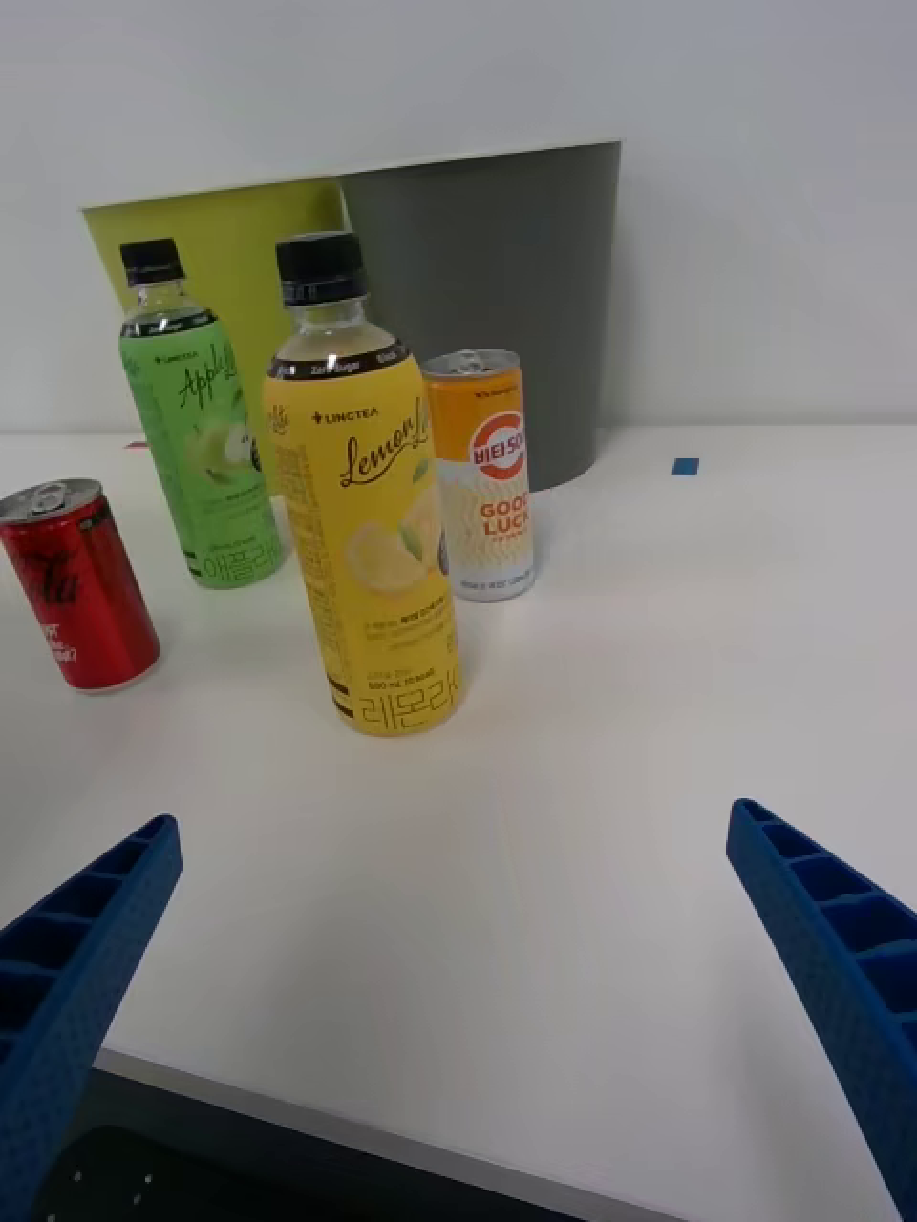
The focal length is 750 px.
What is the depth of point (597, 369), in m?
0.568
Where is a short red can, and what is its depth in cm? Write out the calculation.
Position in the image: (77, 583)
Edge pixels: (40, 485), (116, 687)
Span in pixels = √((116 − 40)² + (687 − 485)²) = 216 px
True span ≈ 11.2 cm
Distance from the camera = focal length × true span ÷ span in pixels = 750 × 11.2 ÷ 216 = 38.9 cm
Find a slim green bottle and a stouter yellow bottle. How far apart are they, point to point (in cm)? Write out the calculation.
Slim green bottle: pixel (199, 424), depth ≈ 43.7 cm
Stouter yellow bottle: pixel (373, 508), depth ≈ 28.7 cm
Offset across the image ≈ 13.8 cm
Depth offset = 43.7 − 28.7 = 15.0 cm
Distance = √(offset across the image² + depth offset²) = √(13.8² + 15.0²) = 20.4 cm
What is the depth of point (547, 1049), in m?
0.219
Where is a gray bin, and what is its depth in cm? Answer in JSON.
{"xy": [507, 268], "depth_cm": 48.3}
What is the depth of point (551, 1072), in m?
0.214
